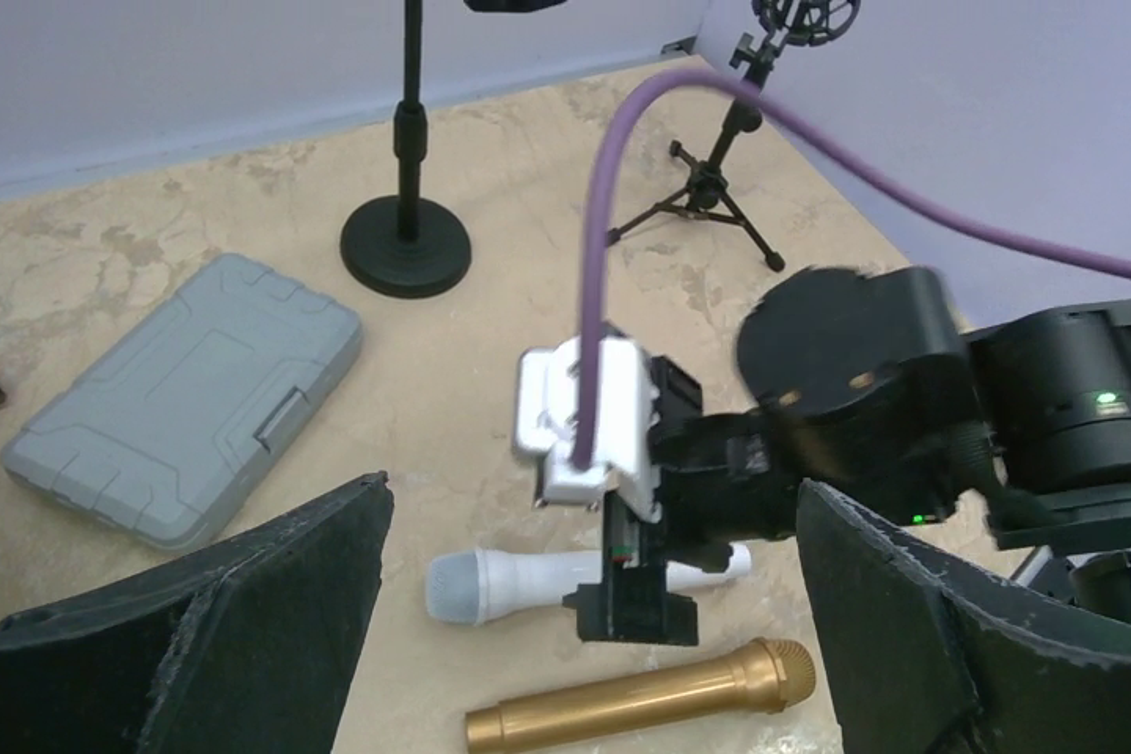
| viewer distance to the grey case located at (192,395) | 42 centimetres |
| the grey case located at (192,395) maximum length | 19 centimetres |
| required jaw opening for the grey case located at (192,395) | 12 centimetres |
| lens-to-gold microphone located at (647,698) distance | 43 centimetres |
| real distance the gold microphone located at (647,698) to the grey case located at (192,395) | 35 centimetres |
